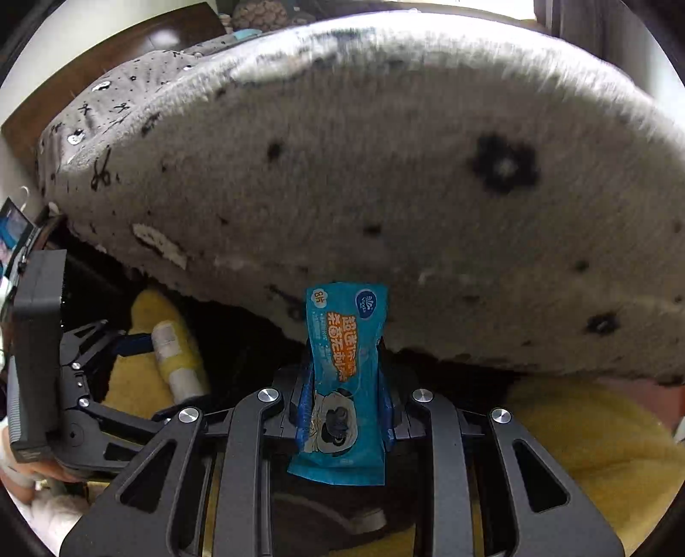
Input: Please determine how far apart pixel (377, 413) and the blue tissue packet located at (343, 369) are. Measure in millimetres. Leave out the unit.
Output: 22
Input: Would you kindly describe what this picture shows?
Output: A black gripper holds a small blue-green packet with orange lettering in front of a bed covered with a grey patterned blanket.
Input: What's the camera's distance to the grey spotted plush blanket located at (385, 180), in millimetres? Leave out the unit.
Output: 102
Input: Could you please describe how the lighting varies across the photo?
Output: The top of the bedding is brightly lit, while the area beneath it is dark and shadowy.
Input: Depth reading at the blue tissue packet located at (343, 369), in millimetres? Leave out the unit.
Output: 97
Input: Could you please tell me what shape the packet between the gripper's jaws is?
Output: A tall, narrow rectangle
